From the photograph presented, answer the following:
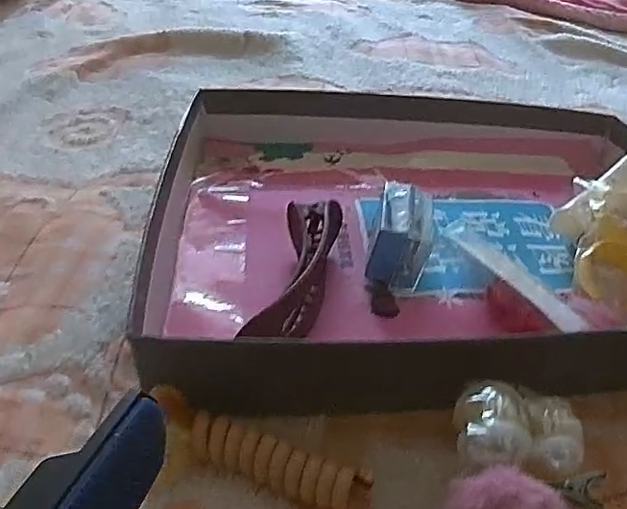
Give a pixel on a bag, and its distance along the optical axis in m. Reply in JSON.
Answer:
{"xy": [614, 254], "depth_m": 0.251}

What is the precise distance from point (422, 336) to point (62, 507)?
0.189 metres

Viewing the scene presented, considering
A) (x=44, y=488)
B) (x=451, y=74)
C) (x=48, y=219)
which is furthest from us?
(x=451, y=74)

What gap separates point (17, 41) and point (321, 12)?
0.345 metres

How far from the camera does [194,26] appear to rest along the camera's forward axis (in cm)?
59.1

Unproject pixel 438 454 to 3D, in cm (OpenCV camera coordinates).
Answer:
(4.2, 7.1, 19.7)

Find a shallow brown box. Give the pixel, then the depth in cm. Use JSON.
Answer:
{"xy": [450, 370], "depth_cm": 20.0}

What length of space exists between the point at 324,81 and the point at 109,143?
195 millimetres

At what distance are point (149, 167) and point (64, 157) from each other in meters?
0.064

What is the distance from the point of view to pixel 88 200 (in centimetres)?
32.7

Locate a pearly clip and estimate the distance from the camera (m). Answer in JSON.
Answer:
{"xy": [518, 418], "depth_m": 0.175}

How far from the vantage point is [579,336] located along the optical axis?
196 mm

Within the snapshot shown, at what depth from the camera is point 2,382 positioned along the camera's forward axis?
0.208m

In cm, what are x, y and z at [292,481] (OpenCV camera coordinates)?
(-0.8, 7.1, 17.6)

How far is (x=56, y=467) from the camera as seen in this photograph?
88 millimetres

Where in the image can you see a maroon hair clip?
(303, 271)

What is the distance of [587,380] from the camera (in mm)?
213

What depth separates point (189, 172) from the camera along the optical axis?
0.328 m

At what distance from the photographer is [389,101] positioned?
0.379 metres

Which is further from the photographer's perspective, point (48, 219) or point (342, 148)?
point (342, 148)

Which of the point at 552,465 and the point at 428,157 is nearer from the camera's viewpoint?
the point at 552,465

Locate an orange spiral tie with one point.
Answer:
(268,456)
